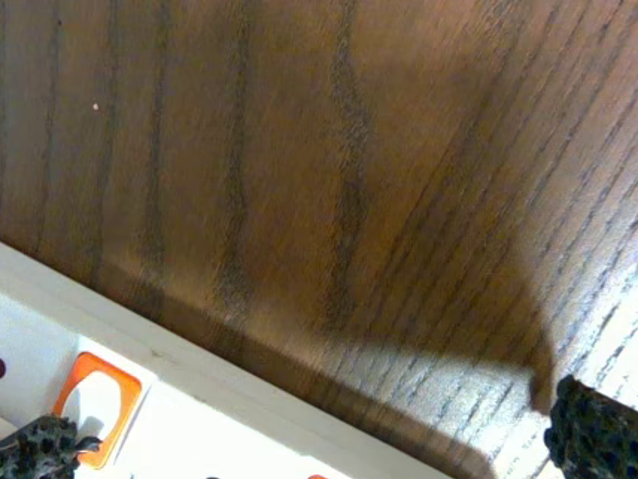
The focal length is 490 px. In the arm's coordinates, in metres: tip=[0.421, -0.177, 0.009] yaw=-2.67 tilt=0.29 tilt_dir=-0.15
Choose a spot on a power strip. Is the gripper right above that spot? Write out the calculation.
Power strip: pixel (224, 461)
Where the gripper would land: (300, 416)
Gap right in the picture ≈ -0.015 m
Gap up in the picture ≈ -0.008 m
Picture right, in the arm's axes = (cos(yaw), sin(yaw)) = (cos(-2.67), sin(-2.67)) = (-0.891, -0.454)
Picture up, in the arm's axes = (-sin(yaw), cos(yaw)) = (0.454, -0.891)
Move = gap right * picture right + gap up * picture up = -0.015 * (-0.891, -0.454) + (-0.008) * (0.454, -0.891) = (0.010, 0.014) m
Goal = tip + move = (0.421, -0.177) + (0.010, 0.014) = (0.431, -0.163) m
Length of the move = sqrt(0.010^2 + 0.014^2) = 0.017 m
Lined up (within 0.02 m)? 0.017 < 0.02, so yes
